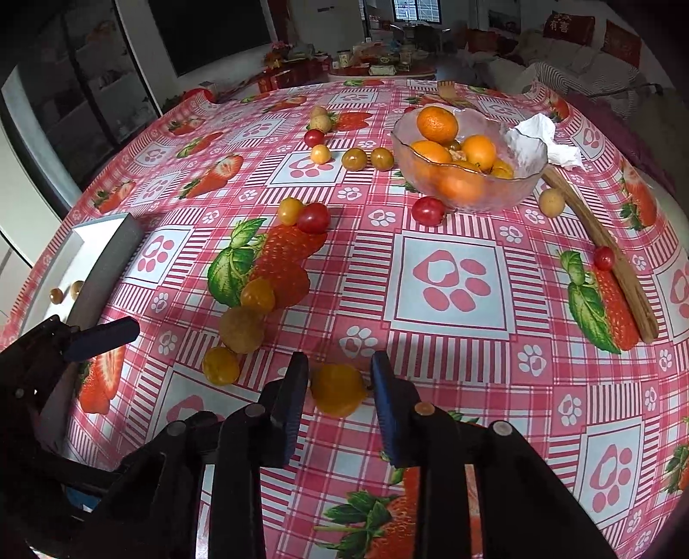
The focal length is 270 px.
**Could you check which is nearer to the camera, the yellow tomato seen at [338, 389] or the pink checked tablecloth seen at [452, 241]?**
The yellow tomato.

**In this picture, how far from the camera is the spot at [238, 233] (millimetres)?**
The camera is 199 mm from the spot at [238, 233].

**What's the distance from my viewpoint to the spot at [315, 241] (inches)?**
Depth: 7.1 in.

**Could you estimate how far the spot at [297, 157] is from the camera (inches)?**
10.0 in, roughly.

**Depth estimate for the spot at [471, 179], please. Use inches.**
It's 5.2 in away.

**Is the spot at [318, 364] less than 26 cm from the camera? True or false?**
True

